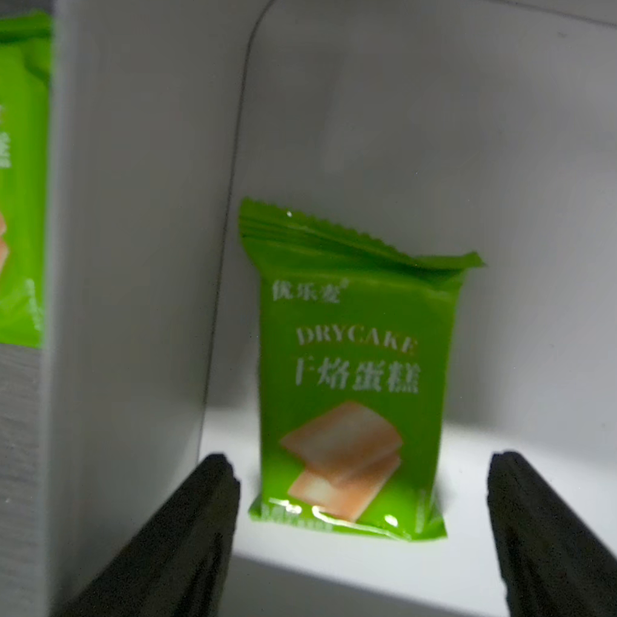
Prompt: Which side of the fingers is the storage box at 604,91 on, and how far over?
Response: 2.1 inches right.

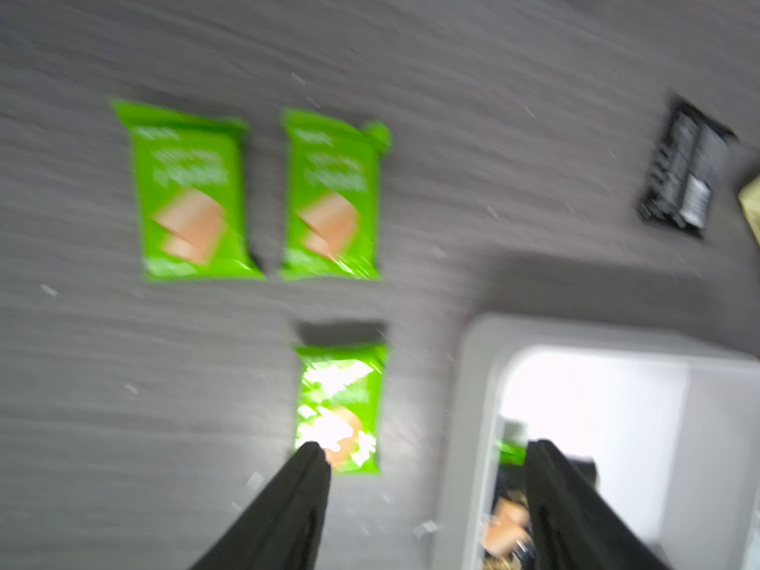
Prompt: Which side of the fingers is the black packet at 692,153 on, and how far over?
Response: 7.5 inches right.

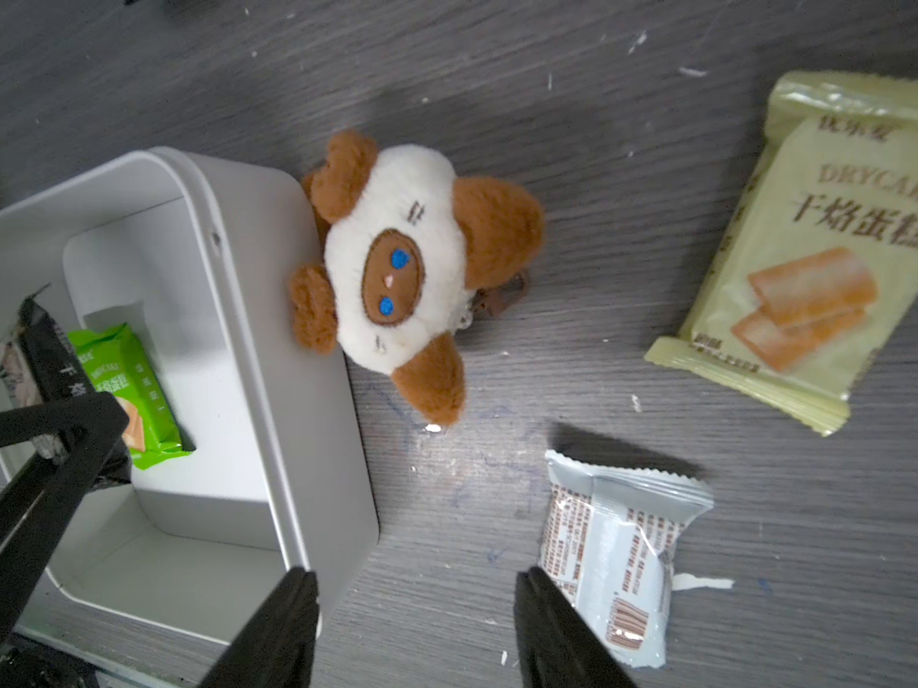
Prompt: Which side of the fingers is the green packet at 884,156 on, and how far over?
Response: 4.4 inches right.

